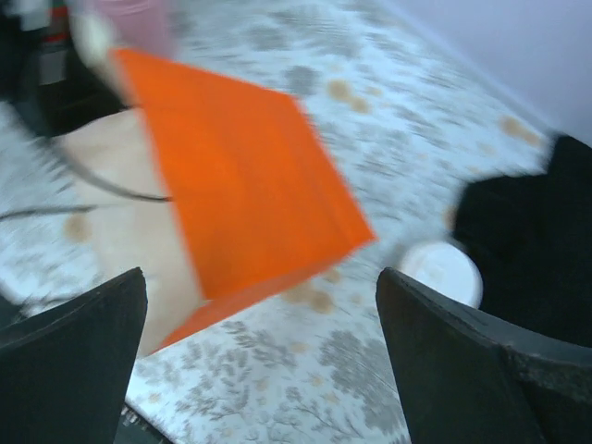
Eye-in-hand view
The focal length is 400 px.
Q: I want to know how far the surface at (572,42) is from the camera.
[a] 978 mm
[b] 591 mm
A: [b]
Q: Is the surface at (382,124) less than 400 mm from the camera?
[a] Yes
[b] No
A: [b]
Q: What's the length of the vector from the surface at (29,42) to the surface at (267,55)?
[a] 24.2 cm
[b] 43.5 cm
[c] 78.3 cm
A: [b]
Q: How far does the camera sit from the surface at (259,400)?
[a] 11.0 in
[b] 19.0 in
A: [b]
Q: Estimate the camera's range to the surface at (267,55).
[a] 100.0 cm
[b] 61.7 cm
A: [b]
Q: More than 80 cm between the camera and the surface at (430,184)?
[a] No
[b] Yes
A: [a]
